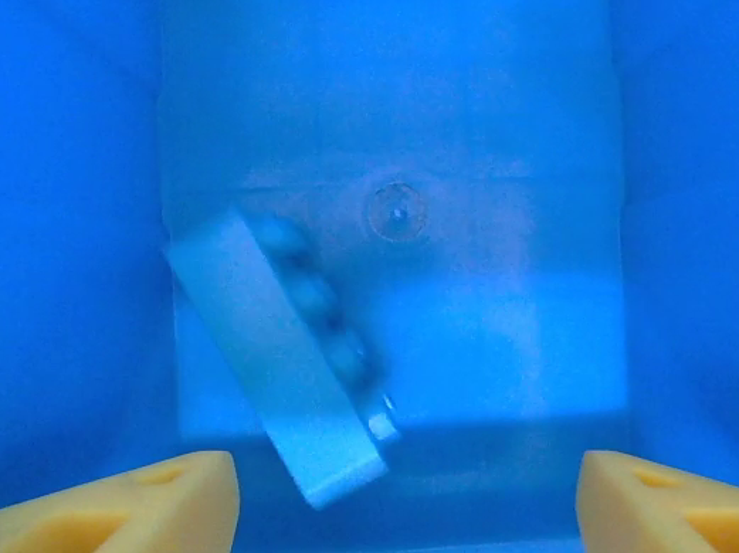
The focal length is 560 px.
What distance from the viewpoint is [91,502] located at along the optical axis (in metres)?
0.073

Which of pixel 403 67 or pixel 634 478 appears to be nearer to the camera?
pixel 634 478

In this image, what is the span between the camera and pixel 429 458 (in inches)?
6.01

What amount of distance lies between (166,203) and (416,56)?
7.9 centimetres

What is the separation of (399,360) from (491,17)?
0.098 meters

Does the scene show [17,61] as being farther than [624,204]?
No

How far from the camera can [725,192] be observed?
4.23 inches

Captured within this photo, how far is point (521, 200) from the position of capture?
0.151m

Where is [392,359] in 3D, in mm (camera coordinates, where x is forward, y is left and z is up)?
(152, -6, -23)

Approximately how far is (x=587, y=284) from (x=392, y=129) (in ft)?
0.225

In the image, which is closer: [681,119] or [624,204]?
[681,119]

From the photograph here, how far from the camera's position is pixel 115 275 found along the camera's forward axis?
0.418ft

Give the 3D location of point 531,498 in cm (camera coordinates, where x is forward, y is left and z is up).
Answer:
(15.2, -4.5, -6.1)

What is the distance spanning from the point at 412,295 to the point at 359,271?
1.6 centimetres

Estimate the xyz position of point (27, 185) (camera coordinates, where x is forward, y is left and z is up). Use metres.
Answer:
(0.100, 0.060, 0.016)

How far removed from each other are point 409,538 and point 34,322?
108 millimetres

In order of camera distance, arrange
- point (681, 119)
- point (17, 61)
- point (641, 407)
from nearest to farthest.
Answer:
point (17, 61) < point (681, 119) < point (641, 407)

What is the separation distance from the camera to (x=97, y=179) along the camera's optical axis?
0.122m

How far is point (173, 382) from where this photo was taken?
152mm

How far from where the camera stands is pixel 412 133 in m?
0.152

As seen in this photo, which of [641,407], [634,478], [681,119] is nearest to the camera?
[634,478]

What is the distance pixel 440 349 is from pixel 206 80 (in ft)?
0.318

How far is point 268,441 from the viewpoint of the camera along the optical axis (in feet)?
0.502
